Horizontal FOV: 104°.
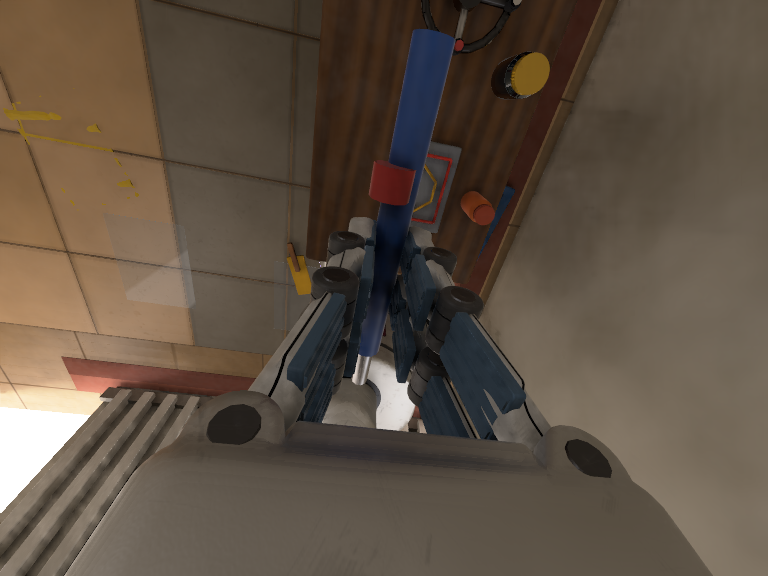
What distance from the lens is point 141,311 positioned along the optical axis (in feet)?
6.259

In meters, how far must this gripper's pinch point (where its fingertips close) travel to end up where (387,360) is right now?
0.536

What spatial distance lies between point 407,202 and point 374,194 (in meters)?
0.015

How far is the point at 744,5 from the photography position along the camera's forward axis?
773 millimetres

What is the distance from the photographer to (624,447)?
2.974 feet

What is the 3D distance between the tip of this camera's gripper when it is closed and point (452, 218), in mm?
724

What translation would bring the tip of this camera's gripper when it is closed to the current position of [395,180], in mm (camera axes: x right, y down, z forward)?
(5, -40, -27)

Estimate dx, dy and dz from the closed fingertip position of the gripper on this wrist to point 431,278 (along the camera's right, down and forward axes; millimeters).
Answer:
(17, 0, -40)

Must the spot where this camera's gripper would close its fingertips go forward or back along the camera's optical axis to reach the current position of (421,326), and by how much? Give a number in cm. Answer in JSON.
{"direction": "back", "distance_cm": 3.8}

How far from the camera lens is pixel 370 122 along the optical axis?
27.59 inches

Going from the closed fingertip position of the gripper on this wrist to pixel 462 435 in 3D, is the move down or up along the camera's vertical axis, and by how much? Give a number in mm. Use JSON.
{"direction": "down", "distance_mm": 46}

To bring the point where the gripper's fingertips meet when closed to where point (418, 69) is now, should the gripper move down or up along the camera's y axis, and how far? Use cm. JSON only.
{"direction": "up", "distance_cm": 7.6}

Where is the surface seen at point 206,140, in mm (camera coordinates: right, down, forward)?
(-833, -692, 1421)

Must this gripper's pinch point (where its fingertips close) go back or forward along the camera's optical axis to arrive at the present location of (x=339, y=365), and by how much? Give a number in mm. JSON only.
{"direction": "back", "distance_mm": 42}

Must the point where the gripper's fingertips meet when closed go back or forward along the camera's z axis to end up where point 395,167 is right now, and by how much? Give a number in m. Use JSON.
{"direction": "back", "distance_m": 0.027}

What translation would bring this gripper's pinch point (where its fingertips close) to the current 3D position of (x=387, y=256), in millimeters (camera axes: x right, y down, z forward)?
(2, -12, -2)

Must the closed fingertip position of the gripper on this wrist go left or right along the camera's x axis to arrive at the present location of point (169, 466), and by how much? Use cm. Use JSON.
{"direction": "left", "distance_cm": 2.8}

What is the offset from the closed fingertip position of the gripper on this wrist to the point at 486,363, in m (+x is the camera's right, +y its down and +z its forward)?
(0.026, 0.022, -0.072)

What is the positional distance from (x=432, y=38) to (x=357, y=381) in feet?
0.575
